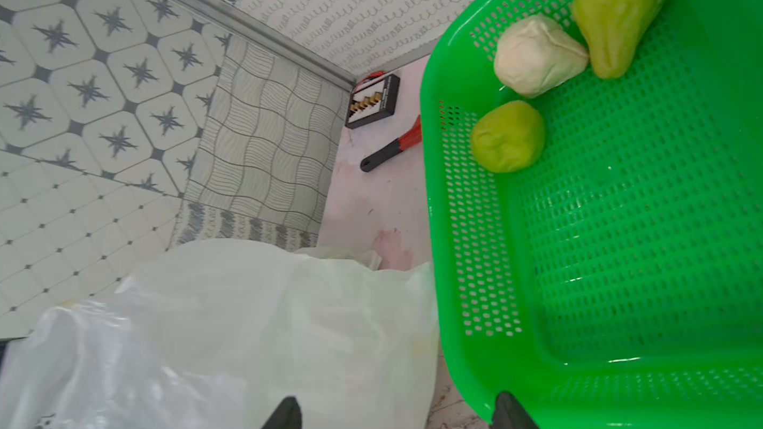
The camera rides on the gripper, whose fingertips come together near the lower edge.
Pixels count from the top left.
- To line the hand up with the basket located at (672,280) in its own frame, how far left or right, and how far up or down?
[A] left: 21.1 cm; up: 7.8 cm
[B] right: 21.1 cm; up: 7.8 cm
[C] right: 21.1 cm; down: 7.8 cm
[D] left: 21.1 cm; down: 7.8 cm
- C
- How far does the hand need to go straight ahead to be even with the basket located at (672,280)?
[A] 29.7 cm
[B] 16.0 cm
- B
